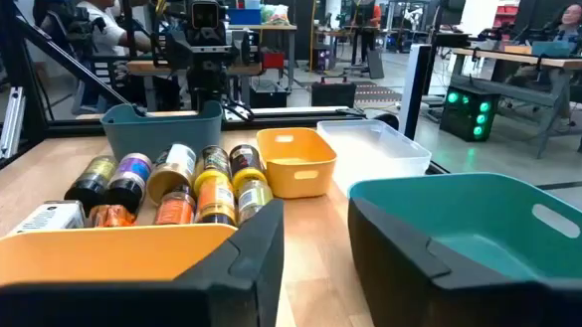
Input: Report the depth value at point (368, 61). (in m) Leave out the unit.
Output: 4.390
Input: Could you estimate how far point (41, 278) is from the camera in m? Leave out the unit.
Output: 0.230
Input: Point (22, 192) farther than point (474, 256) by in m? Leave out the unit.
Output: 0.100
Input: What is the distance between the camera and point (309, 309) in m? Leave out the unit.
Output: 0.291
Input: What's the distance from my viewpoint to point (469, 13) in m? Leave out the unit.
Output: 3.427
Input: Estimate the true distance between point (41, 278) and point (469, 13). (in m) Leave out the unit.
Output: 4.162
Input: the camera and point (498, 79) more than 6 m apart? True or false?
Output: false
